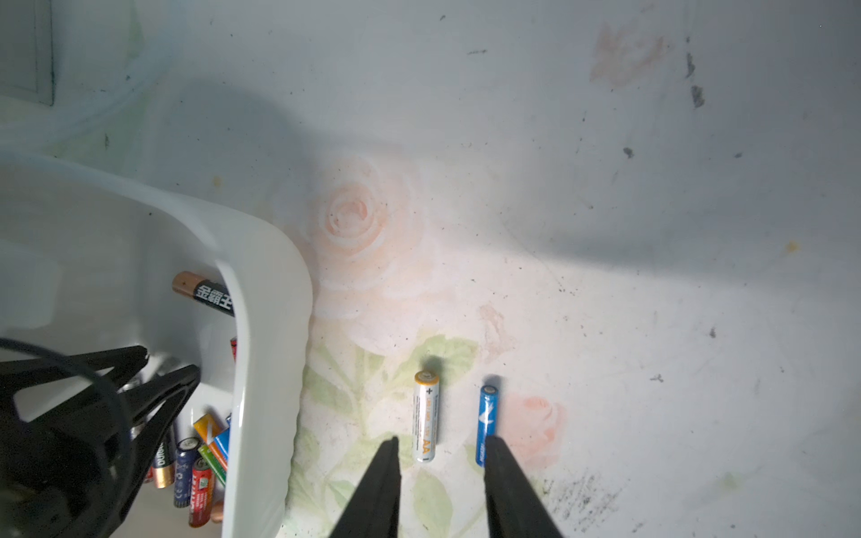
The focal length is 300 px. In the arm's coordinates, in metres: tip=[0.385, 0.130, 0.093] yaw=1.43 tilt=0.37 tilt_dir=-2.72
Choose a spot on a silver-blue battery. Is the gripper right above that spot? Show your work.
Silver-blue battery: pixel (489, 402)
Going straight down, the gripper lands at: (463, 347)
Offset right in the image: about 0.016 m
Offset up in the image: about -0.025 m
Image right, in the arm's axes = (cos(yaw), sin(yaw)) = (cos(1.43), sin(1.43)) = (0.140, 0.990)
Image up, in the arm's axes = (-sin(yaw), cos(yaw)) = (-0.990, 0.140)
Move = offset right * image right + offset up * image up = 0.016 * (0.140, 0.990) + (-0.025) * (-0.990, 0.140) = (0.027, 0.012) m
Target = tip + move = (0.385, 0.130) + (0.027, 0.012) = (0.412, 0.142) m
Distance to move = sqrt(0.027^2 + 0.012^2) = 0.030 m
Lined up (within 0.02 m)? 0.030 >= 0.02, so no
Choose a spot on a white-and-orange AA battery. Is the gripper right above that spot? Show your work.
White-and-orange AA battery: pixel (426, 400)
Going straight down, the gripper lands at: (463, 347)
Offset right in the image: about -0.020 m
Offset up in the image: about -0.026 m
Image right, in the arm's axes = (cos(yaw), sin(yaw)) = (cos(1.43), sin(1.43)) = (0.140, 0.990)
Image up, in the arm's axes = (-sin(yaw), cos(yaw)) = (-0.990, 0.140)
Move = offset right * image right + offset up * image up = -0.020 * (0.140, 0.990) + (-0.026) * (-0.990, 0.140) = (0.023, -0.023) m
Target = tip + move = (0.385, 0.130) + (0.023, -0.023) = (0.408, 0.107) m
Distance to move = sqrt(0.023^2 + (-0.023)^2) = 0.033 m
Lined up (within 0.02 m)? 0.033 >= 0.02, so no
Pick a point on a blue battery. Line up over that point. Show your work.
Blue battery: pixel (186, 447)
Going straight down, the gripper lands at: (463, 347)
Offset right in the image: about -0.197 m
Offset up in the image: about -0.081 m
Image right, in the arm's axes = (cos(yaw), sin(yaw)) = (cos(1.43), sin(1.43)) = (0.140, 0.990)
Image up, in the arm's axes = (-sin(yaw), cos(yaw)) = (-0.990, 0.140)
Move = offset right * image right + offset up * image up = -0.197 * (0.140, 0.990) + (-0.081) * (-0.990, 0.140) = (0.053, -0.206) m
Target = tip + move = (0.385, 0.130) + (0.053, -0.206) = (0.438, -0.076) m
Distance to move = sqrt(0.053^2 + (-0.206)^2) = 0.213 m
Already lined up (within 0.02 m)? 0.213 >= 0.02, so no
